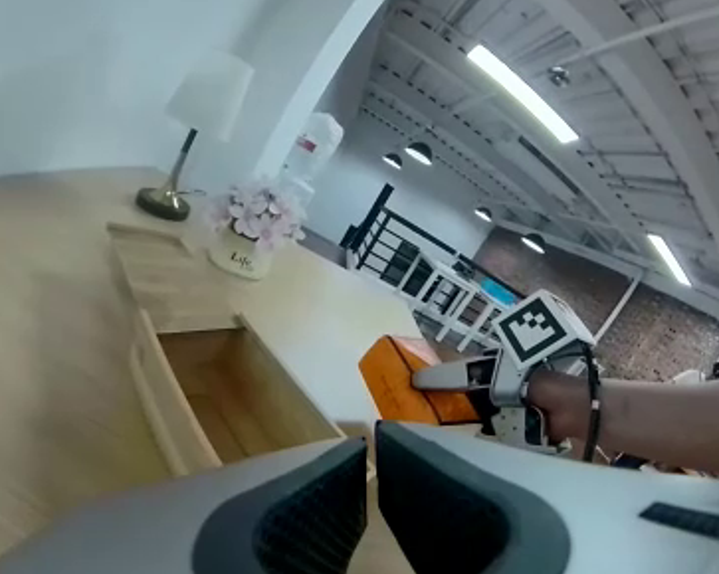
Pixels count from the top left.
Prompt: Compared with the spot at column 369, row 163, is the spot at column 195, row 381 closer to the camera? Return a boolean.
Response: true

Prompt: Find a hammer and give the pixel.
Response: There isn't a hammer in this view.

